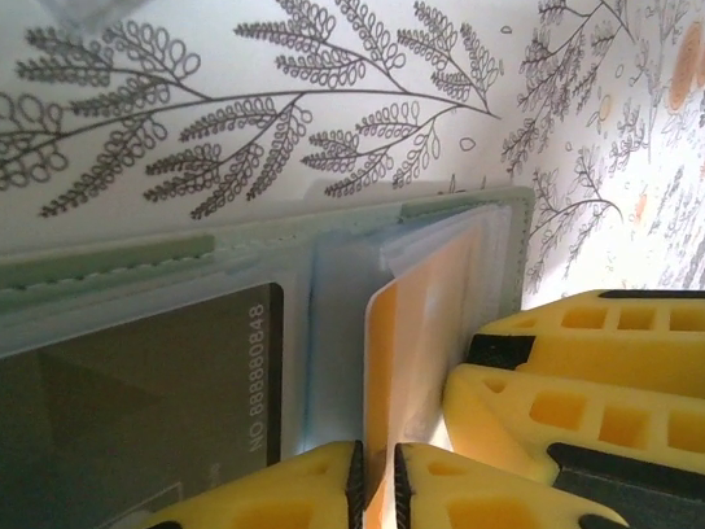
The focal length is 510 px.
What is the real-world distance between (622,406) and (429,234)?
0.164ft

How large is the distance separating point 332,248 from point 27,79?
0.05m

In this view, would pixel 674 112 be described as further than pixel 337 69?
Yes

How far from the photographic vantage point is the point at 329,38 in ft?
0.27

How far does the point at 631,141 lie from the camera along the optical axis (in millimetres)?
206

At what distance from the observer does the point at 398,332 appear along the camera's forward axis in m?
0.09

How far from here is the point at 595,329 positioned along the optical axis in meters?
0.12

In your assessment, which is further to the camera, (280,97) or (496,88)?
(496,88)

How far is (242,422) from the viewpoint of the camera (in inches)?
3.27

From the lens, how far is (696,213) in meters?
0.36

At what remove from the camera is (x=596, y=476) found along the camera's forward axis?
0.259ft

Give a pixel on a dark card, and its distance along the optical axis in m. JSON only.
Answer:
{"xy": [122, 410], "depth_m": 0.066}

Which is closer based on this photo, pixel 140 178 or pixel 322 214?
pixel 140 178

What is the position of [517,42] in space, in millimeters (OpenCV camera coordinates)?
(40, -54, 121)

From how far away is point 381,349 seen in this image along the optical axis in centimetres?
8.4

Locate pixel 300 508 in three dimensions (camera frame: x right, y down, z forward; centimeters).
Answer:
(-0.7, 3.4, 6.8)

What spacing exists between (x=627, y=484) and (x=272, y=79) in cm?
8.3

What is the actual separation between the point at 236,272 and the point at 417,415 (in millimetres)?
53
